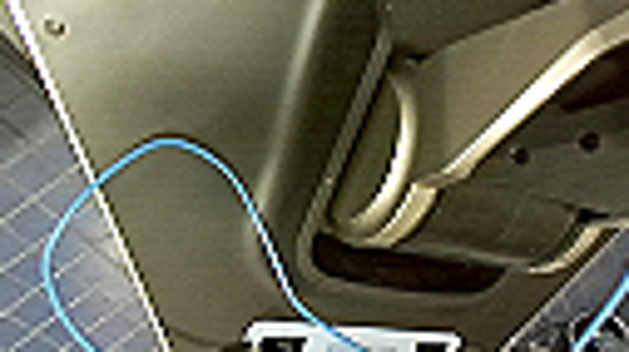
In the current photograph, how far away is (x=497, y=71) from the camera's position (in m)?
0.219

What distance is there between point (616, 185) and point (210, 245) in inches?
9.80

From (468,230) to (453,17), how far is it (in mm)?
191

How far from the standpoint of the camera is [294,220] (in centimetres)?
31.2

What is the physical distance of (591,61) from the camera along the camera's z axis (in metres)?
0.195

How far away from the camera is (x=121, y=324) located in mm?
680

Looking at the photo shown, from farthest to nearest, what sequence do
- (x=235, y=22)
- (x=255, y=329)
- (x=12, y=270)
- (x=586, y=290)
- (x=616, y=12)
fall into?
(x=586, y=290) > (x=12, y=270) > (x=255, y=329) > (x=235, y=22) > (x=616, y=12)

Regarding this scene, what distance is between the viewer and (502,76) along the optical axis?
21.7 centimetres

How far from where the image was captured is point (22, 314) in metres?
0.626

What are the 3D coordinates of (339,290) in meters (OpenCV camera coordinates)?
(0.019, 0.087, 0.338)

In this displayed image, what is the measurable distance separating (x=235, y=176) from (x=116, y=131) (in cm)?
7.8

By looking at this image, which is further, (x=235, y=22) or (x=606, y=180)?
(x=235, y=22)

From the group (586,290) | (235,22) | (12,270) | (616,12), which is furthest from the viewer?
(586,290)

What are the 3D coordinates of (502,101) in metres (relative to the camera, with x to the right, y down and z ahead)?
(0.090, -0.036, 0.213)

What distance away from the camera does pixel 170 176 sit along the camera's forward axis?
28.9 centimetres

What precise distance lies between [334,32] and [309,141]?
72mm

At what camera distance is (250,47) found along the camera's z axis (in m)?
0.285

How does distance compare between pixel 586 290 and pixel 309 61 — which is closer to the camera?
pixel 309 61

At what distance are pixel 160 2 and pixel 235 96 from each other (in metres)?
0.069

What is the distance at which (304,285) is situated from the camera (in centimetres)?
34.5

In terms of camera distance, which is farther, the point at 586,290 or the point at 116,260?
the point at 586,290

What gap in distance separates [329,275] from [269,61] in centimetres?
15.9

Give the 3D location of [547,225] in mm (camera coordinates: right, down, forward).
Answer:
(150, 32, 285)
